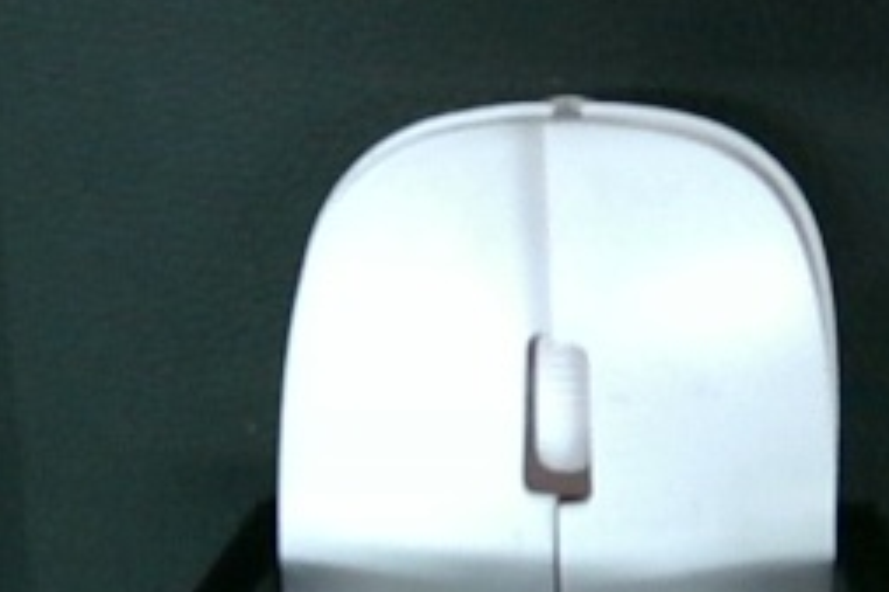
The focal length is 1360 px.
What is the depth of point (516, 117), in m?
0.143
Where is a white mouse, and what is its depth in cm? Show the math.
Position in the image: (558, 481)
Opposite edges: (281, 514), (834, 514)
Size in pixels = 834 - 281 = 553 px
Physical size ~ 5.9 cm
Depth = focal length * physical size / size in pixels = 1360 * 5.9 / 553 = 14.5 cm
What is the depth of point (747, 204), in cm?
14.2
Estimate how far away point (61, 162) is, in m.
0.158
